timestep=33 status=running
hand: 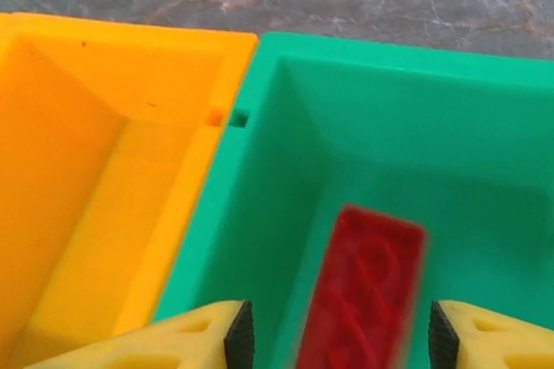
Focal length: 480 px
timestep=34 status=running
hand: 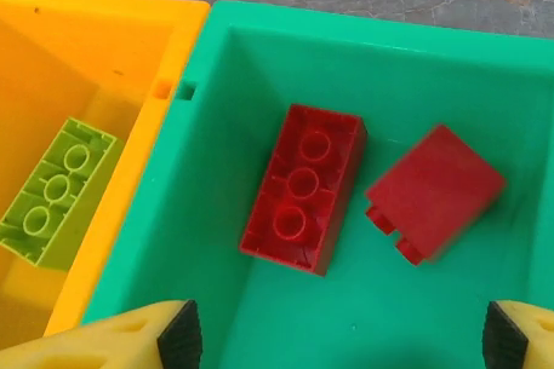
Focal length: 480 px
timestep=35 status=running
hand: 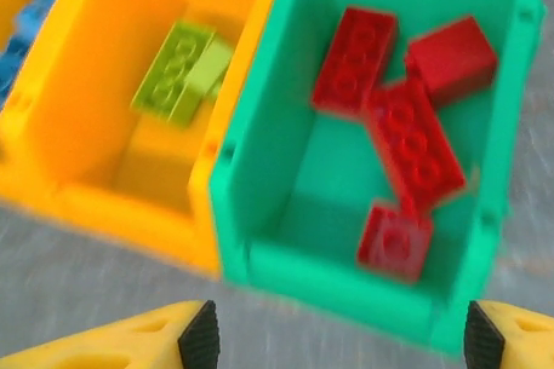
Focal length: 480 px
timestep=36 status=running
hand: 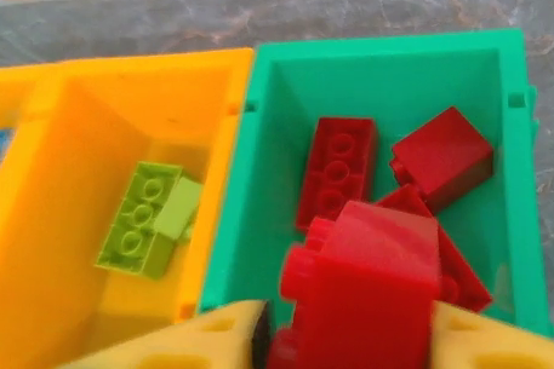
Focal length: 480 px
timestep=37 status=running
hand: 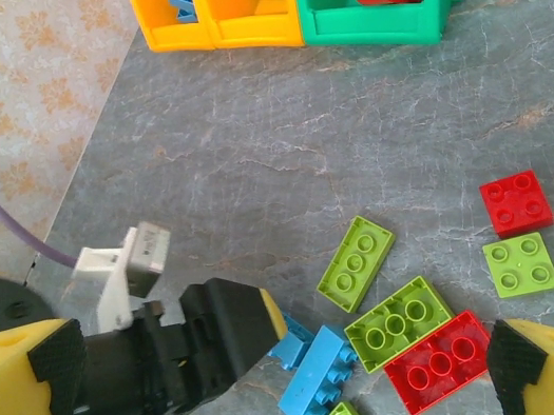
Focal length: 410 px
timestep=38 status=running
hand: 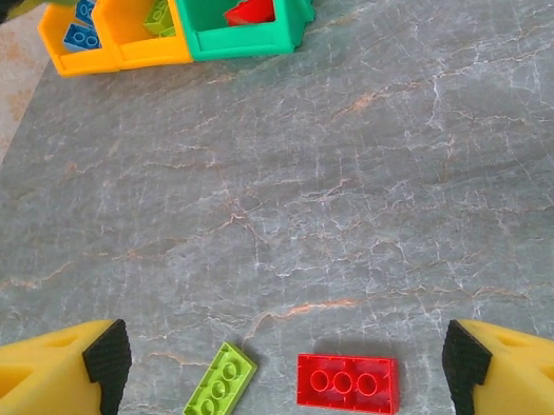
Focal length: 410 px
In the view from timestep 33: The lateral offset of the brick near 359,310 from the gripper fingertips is 0.7cm right.
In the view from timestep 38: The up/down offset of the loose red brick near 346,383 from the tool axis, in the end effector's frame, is 16.3cm down.
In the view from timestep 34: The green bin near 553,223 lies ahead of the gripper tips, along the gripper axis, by 2.5cm.
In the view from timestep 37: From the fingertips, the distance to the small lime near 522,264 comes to 19.5cm.
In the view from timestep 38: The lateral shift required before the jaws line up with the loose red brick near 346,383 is 4.1cm right.
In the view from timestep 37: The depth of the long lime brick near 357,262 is 30.2cm.
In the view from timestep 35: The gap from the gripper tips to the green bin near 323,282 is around 12.8cm.
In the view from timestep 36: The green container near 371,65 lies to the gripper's right.
